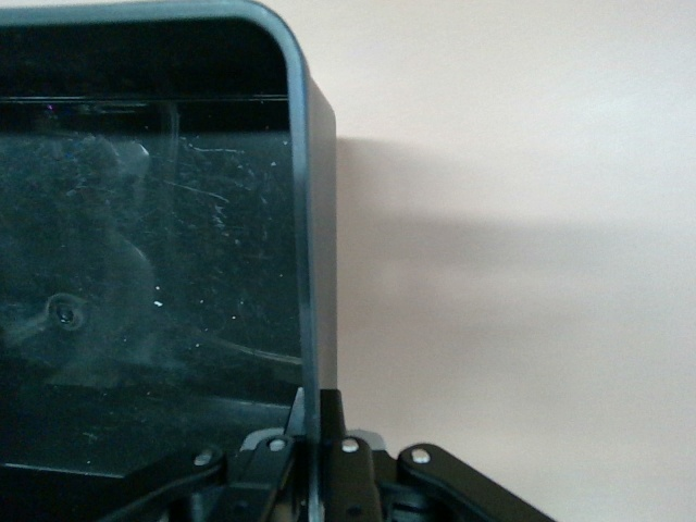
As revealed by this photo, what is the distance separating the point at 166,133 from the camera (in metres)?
0.201

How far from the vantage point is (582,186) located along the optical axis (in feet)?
0.902

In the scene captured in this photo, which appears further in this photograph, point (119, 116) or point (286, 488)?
point (119, 116)

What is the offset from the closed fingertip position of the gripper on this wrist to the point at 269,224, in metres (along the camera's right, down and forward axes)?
(-0.029, -0.079, 0.044)

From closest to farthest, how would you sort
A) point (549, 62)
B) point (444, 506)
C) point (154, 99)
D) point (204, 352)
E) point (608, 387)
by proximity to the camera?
point (444, 506) < point (154, 99) < point (204, 352) < point (549, 62) < point (608, 387)

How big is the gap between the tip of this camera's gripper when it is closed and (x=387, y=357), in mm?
141

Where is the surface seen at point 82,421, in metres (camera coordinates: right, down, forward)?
(-0.159, 0.094, 0.247)

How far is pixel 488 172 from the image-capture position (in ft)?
0.892

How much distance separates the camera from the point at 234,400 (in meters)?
0.234

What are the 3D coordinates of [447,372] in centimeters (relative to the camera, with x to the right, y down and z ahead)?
(7.0, 7.9, 30.3)

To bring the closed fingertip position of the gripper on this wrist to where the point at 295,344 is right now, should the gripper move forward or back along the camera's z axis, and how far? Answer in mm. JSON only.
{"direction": "forward", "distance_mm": 59}

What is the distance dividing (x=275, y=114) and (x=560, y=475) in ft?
1.091

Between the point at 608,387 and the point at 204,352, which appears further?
the point at 608,387

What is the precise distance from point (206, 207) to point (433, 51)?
16.5cm

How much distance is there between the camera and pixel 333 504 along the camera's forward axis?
0.291 ft

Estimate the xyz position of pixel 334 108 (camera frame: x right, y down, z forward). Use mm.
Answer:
(-10, -96, 262)

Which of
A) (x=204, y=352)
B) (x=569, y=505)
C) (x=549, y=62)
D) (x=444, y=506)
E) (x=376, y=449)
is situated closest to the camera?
(x=444, y=506)

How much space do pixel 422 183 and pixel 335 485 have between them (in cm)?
21.1

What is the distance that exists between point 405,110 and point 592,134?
0.122 metres

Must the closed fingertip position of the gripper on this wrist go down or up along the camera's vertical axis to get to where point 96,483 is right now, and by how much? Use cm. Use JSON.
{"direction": "down", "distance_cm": 7.0}

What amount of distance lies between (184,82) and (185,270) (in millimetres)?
96

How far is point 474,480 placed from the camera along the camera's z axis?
0.103 meters

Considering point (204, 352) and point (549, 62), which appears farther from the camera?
point (549, 62)

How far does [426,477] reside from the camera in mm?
102

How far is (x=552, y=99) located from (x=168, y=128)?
0.744ft

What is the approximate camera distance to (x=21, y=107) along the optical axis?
0.672 feet

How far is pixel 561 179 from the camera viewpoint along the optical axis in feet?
0.899
